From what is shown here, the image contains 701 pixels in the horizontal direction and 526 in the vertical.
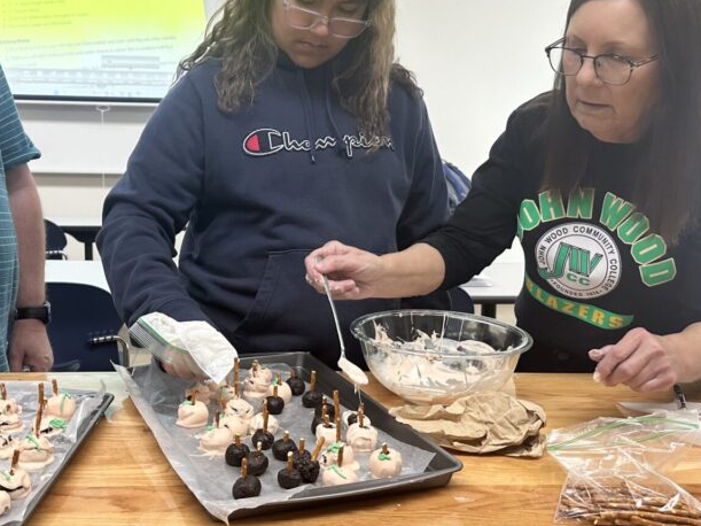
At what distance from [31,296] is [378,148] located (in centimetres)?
86

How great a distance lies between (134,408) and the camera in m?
1.31

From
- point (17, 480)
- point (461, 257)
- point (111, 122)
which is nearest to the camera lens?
point (17, 480)

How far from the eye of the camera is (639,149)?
154cm

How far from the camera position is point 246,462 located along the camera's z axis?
1.05 m

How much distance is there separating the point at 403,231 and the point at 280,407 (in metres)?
0.61

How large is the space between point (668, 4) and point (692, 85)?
0.15 metres

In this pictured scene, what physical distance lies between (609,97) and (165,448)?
3.12 ft

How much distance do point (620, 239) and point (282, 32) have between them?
75 centimetres

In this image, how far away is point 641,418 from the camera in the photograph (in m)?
1.28

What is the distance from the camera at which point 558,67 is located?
1534 millimetres

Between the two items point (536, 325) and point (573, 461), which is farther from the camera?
point (536, 325)

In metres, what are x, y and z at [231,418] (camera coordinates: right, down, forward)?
(-0.18, 0.23, 1.19)

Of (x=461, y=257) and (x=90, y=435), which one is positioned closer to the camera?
(x=90, y=435)

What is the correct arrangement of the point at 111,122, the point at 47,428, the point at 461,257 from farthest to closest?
the point at 111,122 → the point at 461,257 → the point at 47,428

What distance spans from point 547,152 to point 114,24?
3.78m

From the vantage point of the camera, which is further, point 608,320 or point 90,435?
point 608,320

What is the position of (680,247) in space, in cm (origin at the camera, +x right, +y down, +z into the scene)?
(59, -3, 152)

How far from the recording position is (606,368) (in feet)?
4.16

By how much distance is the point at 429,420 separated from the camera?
1.29 meters

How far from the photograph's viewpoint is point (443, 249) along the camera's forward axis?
5.45 ft

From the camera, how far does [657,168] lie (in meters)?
1.49

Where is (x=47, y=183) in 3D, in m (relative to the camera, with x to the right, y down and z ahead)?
(-1.91, -0.50, 4.87)
